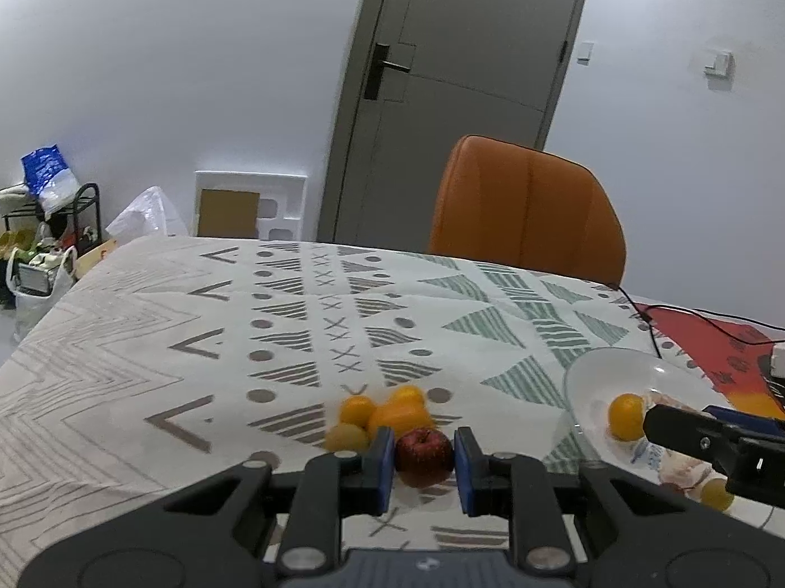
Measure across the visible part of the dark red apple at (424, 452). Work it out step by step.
Real span ≈ 2.0 cm
Edge pixels: (424, 428), (424, 487)
Apparent span = 487 - 428 = 59 px
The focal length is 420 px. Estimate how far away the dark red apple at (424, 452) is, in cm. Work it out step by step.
Distance from the camera = focal length · real span / apparent span = 420 · 2.0 / 59 = 14.2 cm
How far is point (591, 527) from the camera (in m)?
0.080
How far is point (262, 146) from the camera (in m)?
1.410
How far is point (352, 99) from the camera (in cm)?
139.3
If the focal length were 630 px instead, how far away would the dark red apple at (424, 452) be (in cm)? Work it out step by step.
Distance from the camera = focal length · real span / apparent span = 630 · 2.0 / 59 = 21.4 cm
